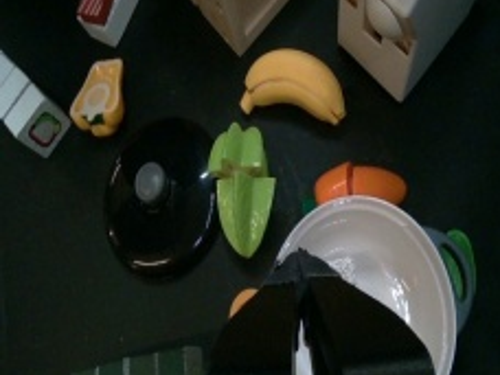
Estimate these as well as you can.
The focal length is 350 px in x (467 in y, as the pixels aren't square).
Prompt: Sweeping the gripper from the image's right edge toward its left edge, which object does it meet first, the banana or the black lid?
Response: the banana

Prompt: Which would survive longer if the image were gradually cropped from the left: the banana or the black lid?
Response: the banana

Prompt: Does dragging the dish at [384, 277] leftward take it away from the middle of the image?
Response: no

